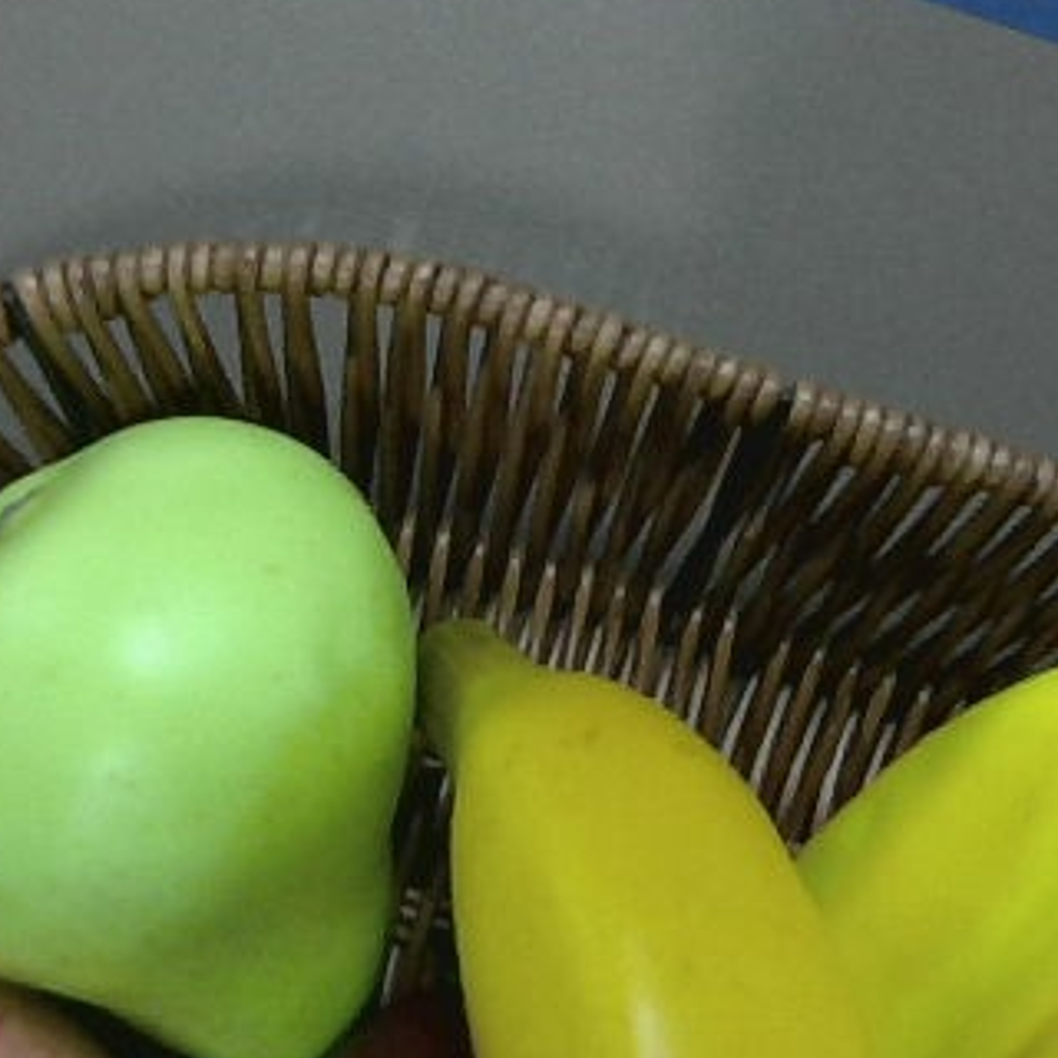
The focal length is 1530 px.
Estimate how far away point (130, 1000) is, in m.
0.186
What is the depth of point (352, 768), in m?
0.179
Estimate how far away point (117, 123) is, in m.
0.244
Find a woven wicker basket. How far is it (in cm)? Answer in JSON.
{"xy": [818, 567], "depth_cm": 22.4}
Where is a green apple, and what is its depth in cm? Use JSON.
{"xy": [110, 722], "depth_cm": 16.9}
